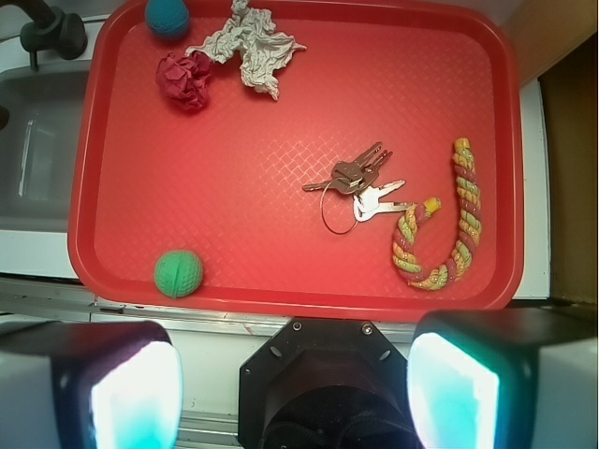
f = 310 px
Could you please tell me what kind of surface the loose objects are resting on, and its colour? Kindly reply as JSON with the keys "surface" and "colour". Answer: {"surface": "tray", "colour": "red"}
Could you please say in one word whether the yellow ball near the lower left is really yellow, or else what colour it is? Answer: Green
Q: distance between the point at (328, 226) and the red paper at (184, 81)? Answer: 19.6cm
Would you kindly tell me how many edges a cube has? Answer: A cube has twelve edges.
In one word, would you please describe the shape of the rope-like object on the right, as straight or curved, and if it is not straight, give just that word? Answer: Curved
